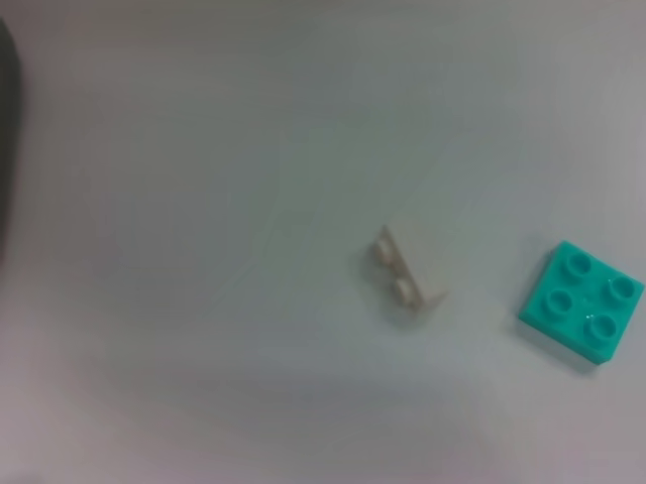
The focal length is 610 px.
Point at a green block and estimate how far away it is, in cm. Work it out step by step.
Pixel: (581, 303)
Opposite edges: (561, 343), (605, 264)
Apparent span = sqrt((605 - 561)^2 + (343 - 264)^2) = 90 px
True span: about 3.2 cm
Depth = focal length * true span / apparent span = 610 * 3.2 / 90 = 21.7 cm
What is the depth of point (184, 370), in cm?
20.6
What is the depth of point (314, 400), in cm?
20.3
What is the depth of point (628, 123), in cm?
24.4
